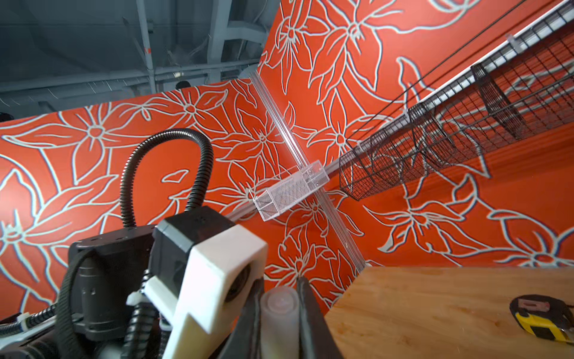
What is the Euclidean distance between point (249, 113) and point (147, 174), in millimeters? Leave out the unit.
455

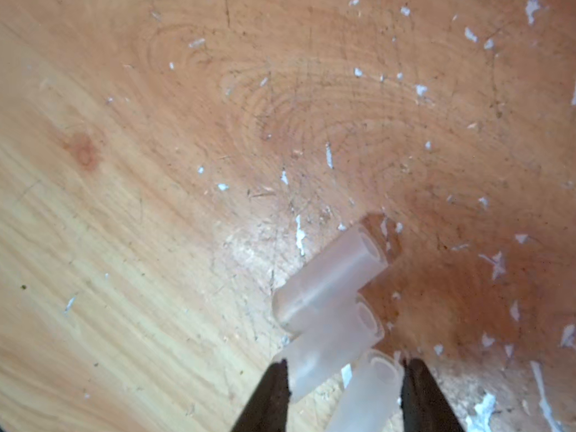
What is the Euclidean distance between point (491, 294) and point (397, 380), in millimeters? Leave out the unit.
39

